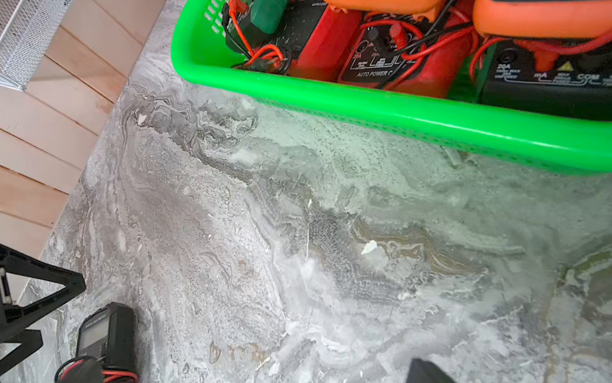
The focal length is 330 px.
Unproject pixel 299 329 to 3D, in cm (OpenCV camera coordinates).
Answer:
(-0.7, 9.9, 25.5)

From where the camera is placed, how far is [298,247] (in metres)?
0.281

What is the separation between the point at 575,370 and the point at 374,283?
0.107 meters

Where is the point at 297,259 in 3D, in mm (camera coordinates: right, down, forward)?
(-10, 54, 278)

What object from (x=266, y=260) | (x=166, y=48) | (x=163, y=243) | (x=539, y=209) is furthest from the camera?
(x=166, y=48)

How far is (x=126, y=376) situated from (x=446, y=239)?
0.291m

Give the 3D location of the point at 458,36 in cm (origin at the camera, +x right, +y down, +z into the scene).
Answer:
(9.0, -8.9, 21.9)

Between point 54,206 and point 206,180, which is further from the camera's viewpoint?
point 54,206

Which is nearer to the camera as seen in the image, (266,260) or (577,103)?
(577,103)

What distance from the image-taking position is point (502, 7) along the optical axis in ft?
0.593

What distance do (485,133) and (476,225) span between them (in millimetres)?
100

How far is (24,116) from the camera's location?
0.468m

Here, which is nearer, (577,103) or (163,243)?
(577,103)

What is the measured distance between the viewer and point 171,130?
429mm

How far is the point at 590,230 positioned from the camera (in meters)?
0.208

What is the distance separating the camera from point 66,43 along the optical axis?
1.634ft

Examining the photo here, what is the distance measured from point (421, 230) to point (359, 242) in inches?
1.76

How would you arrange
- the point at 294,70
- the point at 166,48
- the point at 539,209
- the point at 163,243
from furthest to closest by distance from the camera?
the point at 166,48
the point at 163,243
the point at 294,70
the point at 539,209

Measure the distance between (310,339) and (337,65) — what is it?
0.204 meters

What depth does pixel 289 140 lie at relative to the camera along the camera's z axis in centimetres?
32.8

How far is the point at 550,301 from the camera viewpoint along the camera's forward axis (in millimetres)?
203

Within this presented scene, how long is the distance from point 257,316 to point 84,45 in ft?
1.765

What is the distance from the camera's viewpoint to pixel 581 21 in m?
0.167
